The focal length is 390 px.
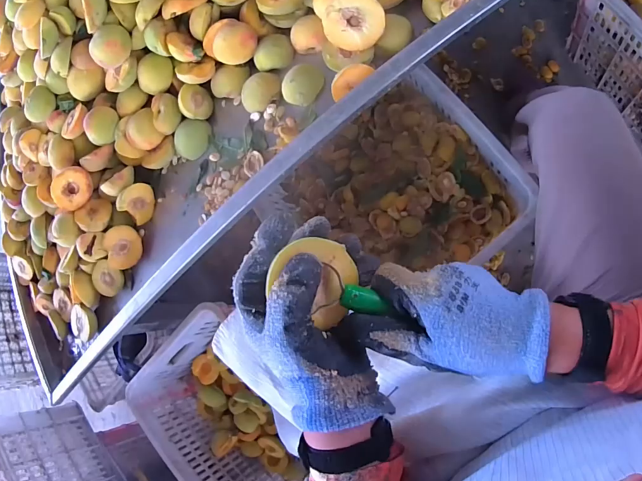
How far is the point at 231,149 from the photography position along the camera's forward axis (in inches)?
19.96

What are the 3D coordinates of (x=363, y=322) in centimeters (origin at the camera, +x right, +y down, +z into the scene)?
(2.7, 5.4, 25.1)

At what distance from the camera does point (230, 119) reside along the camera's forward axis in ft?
1.695

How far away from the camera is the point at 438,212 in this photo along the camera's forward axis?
0.590 metres

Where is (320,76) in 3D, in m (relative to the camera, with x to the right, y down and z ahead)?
(-0.004, -0.206, 0.460)

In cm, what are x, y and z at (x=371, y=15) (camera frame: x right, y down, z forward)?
(5.2, -25.3, 38.1)

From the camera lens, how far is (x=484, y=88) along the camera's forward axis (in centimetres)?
77.4

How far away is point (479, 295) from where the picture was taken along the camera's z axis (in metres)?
0.231

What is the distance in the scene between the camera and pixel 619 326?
0.190 metres

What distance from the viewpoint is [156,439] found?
0.734m

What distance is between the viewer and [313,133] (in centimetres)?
41.3

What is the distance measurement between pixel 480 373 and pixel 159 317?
63.4cm

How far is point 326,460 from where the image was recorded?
243 millimetres
